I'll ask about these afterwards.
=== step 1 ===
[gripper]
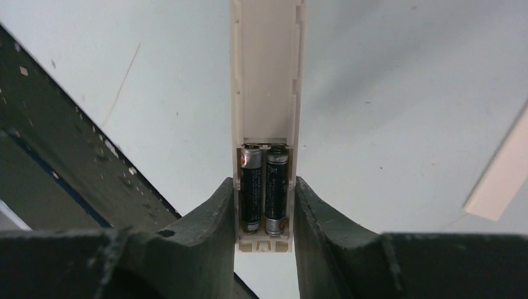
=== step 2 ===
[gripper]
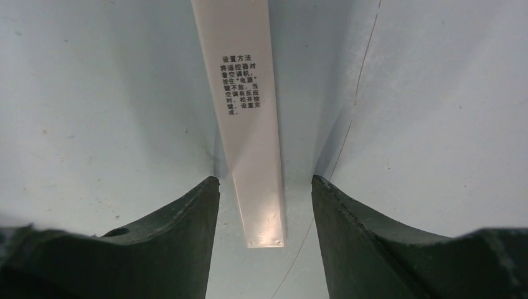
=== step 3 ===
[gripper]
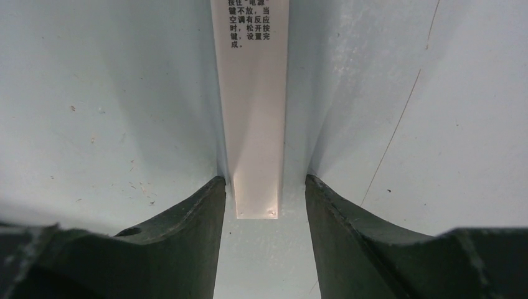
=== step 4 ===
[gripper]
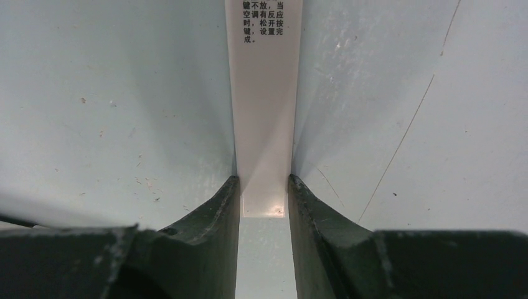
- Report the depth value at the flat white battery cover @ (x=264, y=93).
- 119 mm
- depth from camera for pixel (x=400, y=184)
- 151 mm
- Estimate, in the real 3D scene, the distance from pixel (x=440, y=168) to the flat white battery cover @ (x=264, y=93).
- 105 mm
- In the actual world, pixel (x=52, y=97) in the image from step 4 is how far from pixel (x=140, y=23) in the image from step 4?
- 58 mm
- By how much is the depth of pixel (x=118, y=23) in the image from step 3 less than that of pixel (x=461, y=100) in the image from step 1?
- 84 mm
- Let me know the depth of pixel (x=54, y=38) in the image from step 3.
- 109 mm
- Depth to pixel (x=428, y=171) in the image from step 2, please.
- 144 mm
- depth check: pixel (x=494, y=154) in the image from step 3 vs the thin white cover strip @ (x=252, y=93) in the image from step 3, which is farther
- Pixel (x=494, y=154) in the image from step 3
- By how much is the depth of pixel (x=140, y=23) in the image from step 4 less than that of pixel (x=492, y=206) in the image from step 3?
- 57 mm
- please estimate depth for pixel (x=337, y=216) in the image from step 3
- 88 mm
